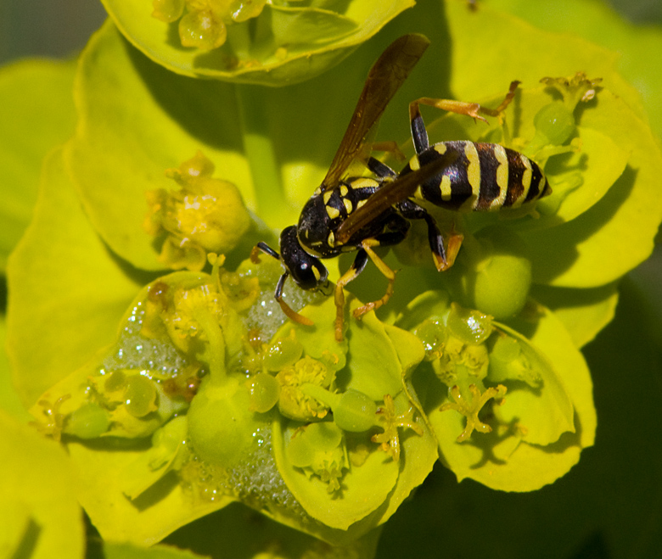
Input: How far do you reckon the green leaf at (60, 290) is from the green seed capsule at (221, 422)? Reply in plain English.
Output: Best guess: 1.6cm.
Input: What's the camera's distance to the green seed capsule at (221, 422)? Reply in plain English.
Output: I'd say 6.8cm.
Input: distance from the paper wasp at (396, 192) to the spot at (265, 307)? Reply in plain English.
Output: About 1.1cm.
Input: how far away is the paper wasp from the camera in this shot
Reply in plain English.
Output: Roughly 7.2cm from the viewpoint.
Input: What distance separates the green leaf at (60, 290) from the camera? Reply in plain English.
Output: The depth is 7.8cm.
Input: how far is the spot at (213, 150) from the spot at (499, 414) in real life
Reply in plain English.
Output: Looks like 2.4cm.
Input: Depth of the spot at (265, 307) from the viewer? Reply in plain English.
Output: It's about 7.5cm away.
